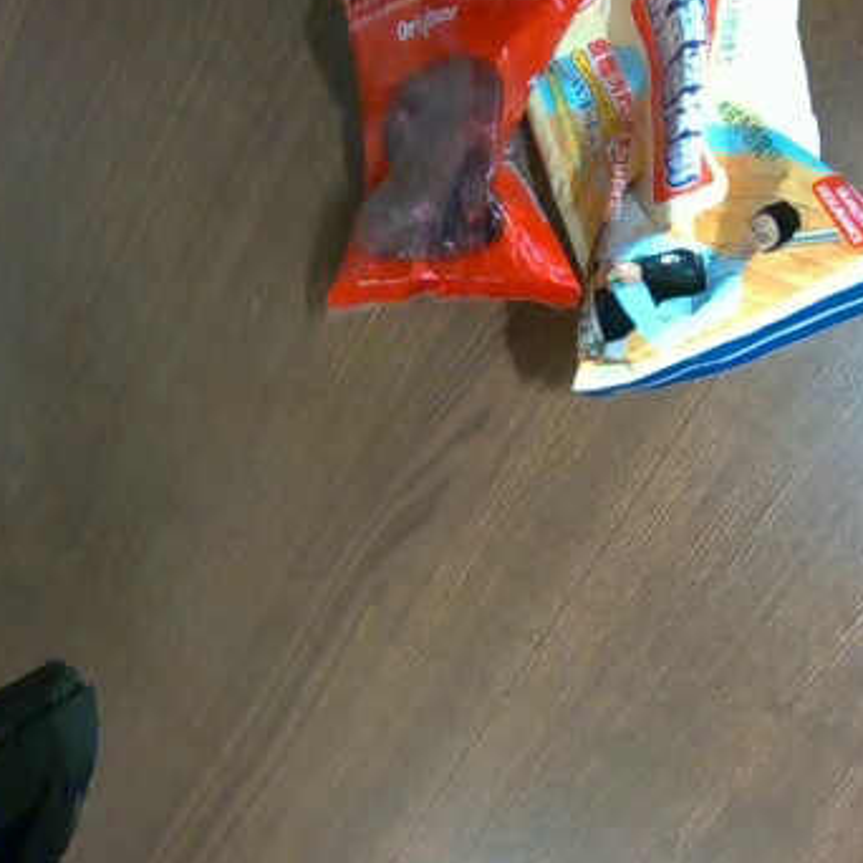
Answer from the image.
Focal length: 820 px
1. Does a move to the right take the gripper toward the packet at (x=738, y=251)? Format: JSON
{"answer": true}
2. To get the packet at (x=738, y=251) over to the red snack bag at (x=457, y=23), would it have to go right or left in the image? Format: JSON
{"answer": "left"}
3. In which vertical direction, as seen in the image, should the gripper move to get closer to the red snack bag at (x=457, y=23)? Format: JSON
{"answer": "up"}
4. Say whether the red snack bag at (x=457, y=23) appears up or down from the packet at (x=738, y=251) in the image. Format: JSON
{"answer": "up"}
